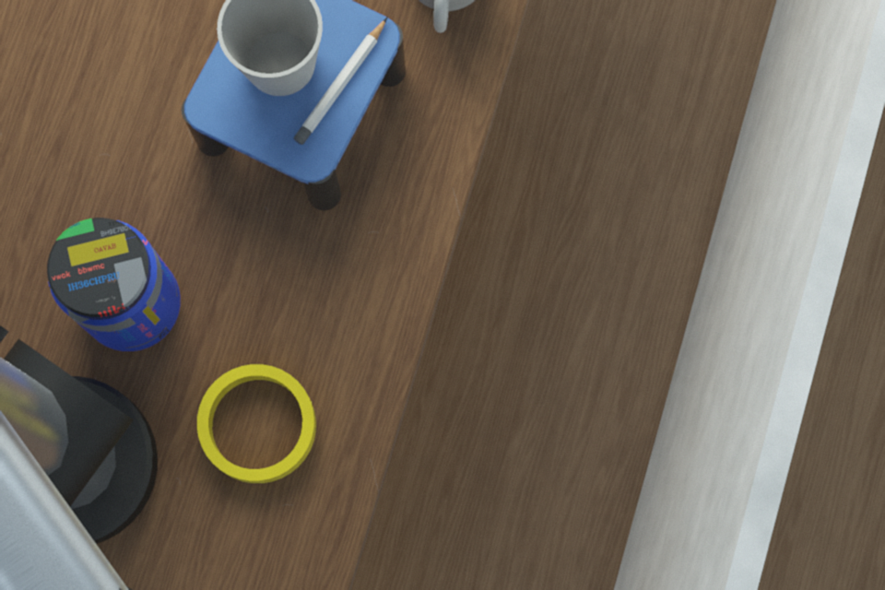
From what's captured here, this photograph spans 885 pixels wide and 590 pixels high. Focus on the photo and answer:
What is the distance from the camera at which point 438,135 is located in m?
1.536

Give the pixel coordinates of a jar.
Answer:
(113, 284)

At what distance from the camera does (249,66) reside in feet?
4.756

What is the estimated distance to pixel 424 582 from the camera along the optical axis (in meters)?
2.115

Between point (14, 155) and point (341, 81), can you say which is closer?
point (341, 81)

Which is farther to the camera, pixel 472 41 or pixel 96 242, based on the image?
pixel 472 41

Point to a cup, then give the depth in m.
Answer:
(272, 41), 1.454 m

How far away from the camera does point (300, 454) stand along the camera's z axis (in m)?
1.461

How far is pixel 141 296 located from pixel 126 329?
4.8 centimetres

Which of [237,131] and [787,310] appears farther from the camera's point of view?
[237,131]

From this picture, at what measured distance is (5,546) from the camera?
1019 mm

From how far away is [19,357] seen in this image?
1300 millimetres

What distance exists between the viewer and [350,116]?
56.92 inches

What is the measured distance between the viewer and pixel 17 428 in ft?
3.896

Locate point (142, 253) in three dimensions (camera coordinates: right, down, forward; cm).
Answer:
(-22.5, -3.1, 136.8)

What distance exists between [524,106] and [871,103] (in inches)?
39.44

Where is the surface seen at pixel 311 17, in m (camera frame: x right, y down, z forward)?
(-0.100, -0.212, 1.396)

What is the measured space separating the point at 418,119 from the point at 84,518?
0.428 m

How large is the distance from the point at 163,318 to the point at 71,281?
0.366 feet
